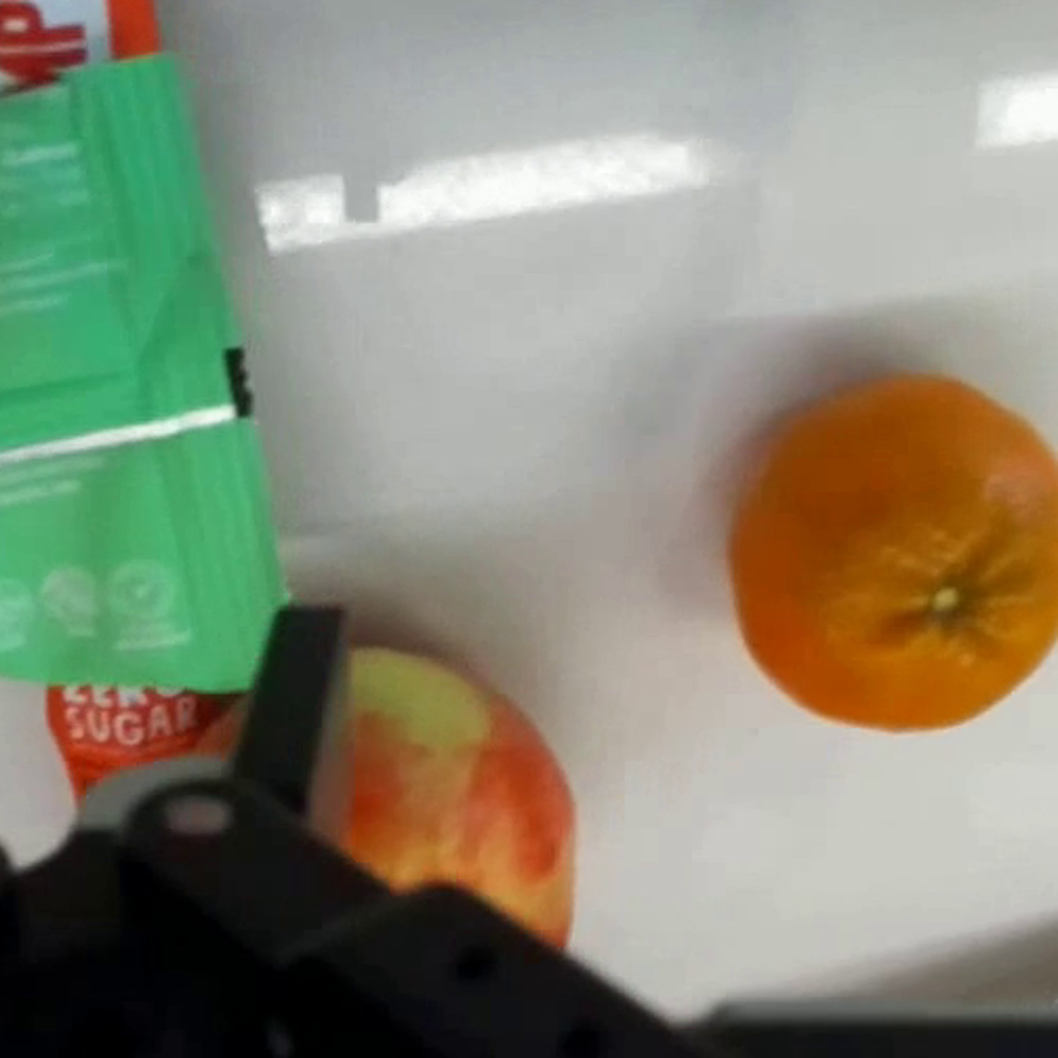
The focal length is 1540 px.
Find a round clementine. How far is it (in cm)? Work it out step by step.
Position in the image: (909, 522)
Endpoints: (825, 716), (985, 396)
Span in the image = √((985 − 825)² + (716 − 396)²) = 358 px
Real span ≈ 5.3 cm
Depth = focal length × real span / span in the image = 1540 × 5.3 / 358 = 22.8 cm
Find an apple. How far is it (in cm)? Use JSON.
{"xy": [461, 817], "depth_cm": 22.1}
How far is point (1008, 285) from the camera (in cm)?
24.0
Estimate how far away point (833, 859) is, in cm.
29.6
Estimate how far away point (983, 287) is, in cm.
24.0
